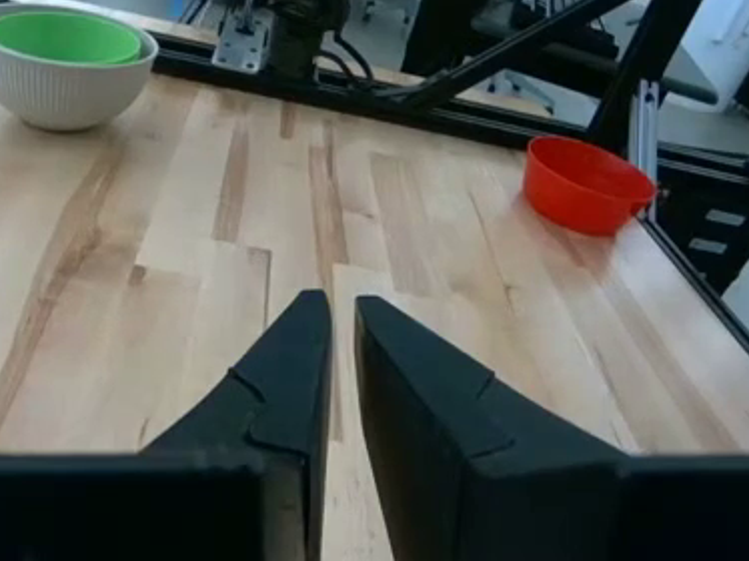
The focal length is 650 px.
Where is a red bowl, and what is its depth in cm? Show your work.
Location: (565, 183)
Edge pixels: (527, 165), (638, 210)
Apparent size = sqrt((638 - 527)^2 + (210 - 165)^2) = 120 px
True size ≈ 10.3 cm
Distance = focal length * true size / apparent size = 650 * 10.3 / 120 = 55.8 cm
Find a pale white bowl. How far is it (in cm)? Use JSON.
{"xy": [63, 97], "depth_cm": 48.5}
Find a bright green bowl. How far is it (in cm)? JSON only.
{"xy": [75, 39], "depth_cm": 57.6}
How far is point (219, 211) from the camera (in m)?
0.486
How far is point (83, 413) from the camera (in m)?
0.311
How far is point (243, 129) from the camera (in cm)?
61.3
